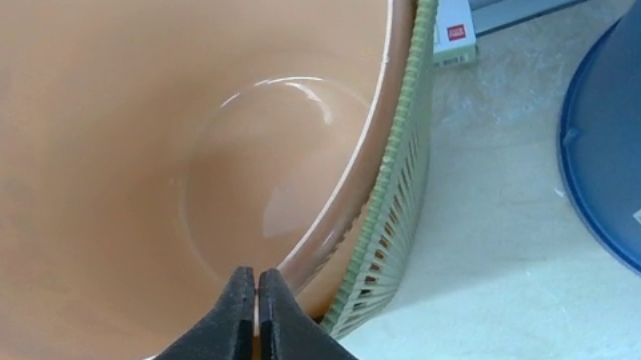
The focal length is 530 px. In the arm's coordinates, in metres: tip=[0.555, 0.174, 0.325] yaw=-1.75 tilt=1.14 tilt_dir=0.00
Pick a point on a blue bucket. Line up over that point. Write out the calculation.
Blue bucket: at (619, 136)
Spot straight below the gripper: (400, 317)
Offset right in the image ≈ 0.144 m
Offset up in the image ≈ 0.095 m
Image right, in the arm's axes = (cos(yaw), sin(yaw)) = (cos(-1.75), sin(-1.75)) = (-0.178, -0.984)
Image up, in the arm's axes = (-sin(yaw), cos(yaw)) = (0.984, -0.178)
Move = offset right × image right + offset up × image up = 0.144 × (-0.178, -0.984) + 0.095 × (0.984, -0.178) = (0.068, -0.159) m
Target = tip + move = (0.555, 0.174) + (0.068, -0.159) = (0.623, 0.015) m
Length of the move = √(0.068² + (-0.159)²) = 0.173 m
Already lined up (within 0.02 m)? 0.173 ≥ 0.02, so no
